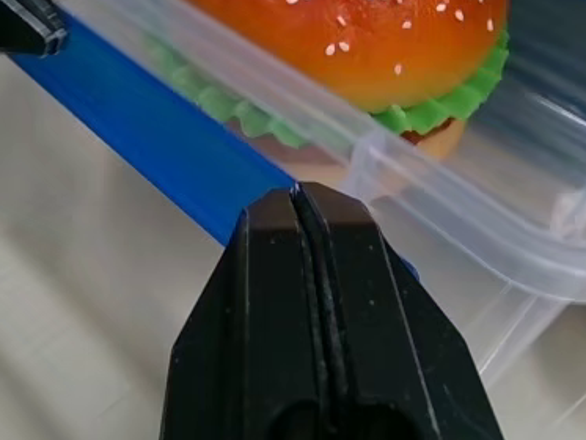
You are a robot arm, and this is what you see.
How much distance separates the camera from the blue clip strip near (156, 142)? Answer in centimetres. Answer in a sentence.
The depth is 13.4 cm.
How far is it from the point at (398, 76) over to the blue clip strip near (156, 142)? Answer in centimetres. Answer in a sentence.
They're about 6.5 cm apart.
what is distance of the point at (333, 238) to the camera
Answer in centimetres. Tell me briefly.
Maybe 7.4 cm.
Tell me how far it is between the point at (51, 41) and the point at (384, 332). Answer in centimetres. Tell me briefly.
Somewhere around 9.2 cm.
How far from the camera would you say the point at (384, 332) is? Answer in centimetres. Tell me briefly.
Somewhere near 6.4 cm.
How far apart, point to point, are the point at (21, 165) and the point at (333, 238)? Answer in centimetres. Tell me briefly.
Just about 18.1 cm.
